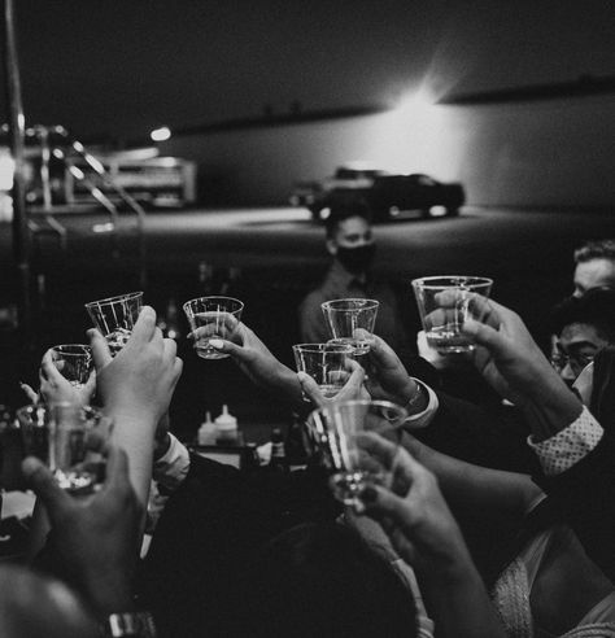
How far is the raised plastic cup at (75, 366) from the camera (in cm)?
205.3
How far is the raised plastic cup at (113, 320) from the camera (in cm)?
209.0
